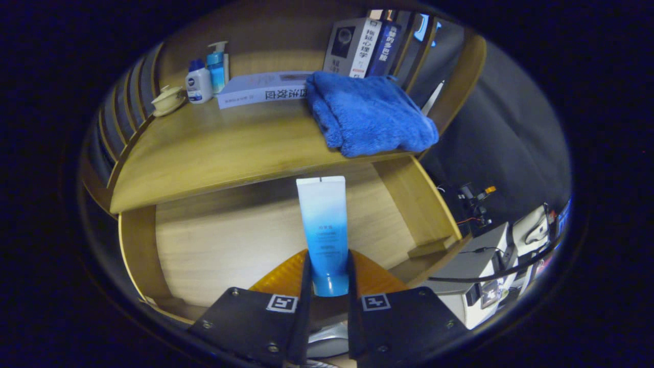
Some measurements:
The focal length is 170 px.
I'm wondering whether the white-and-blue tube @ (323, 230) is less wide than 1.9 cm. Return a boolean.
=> false
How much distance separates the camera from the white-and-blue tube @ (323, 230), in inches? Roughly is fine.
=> Looks like 5 in.
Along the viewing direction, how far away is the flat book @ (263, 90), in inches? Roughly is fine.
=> 9 in, roughly.
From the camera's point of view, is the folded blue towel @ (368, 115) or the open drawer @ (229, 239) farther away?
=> It's the open drawer.
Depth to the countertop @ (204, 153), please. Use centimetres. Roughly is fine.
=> Its depth is about 16 cm.
